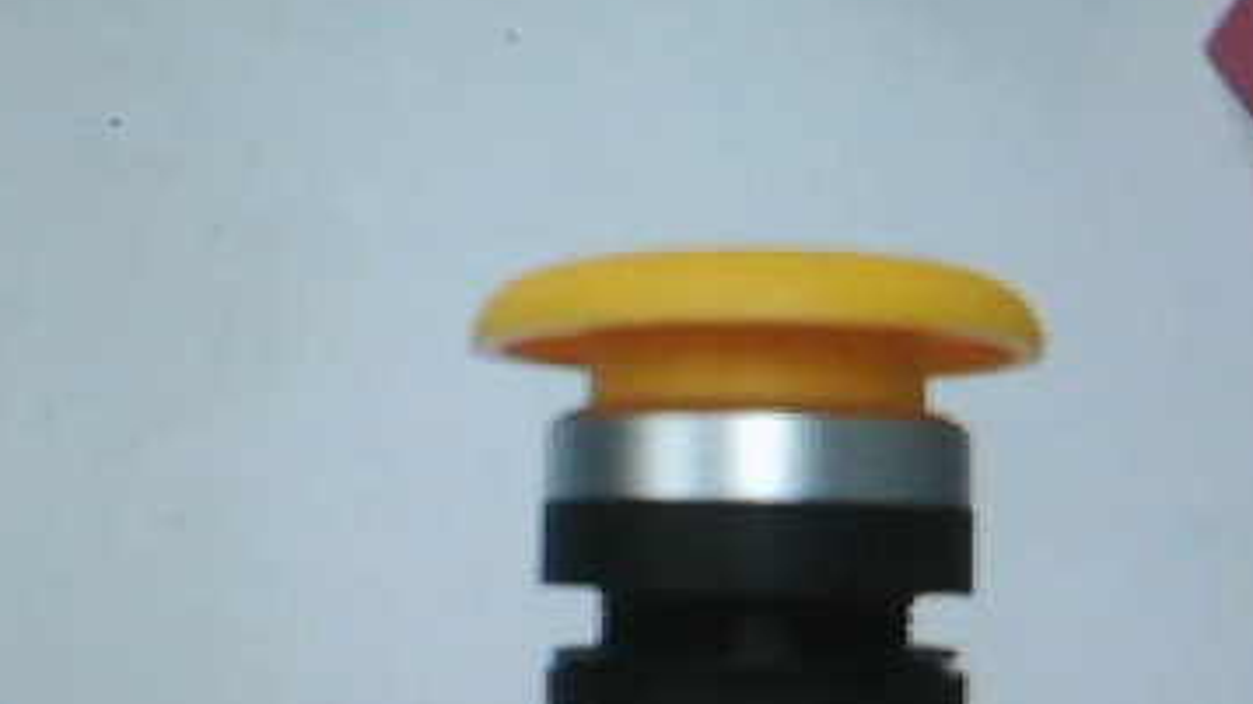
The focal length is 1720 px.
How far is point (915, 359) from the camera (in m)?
0.111
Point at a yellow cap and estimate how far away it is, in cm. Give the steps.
Position in the image: (712, 327)
Edge pixels: (477, 327), (1041, 335)
Apparent span = √((1041 − 477)² + (335 − 327)²) = 564 px
Actual span ≈ 3.6 cm
Distance = focal length × actual span / apparent span = 1720 × 3.6 / 564 = 11.0 cm
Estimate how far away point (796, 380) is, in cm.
10.6
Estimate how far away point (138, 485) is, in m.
0.269
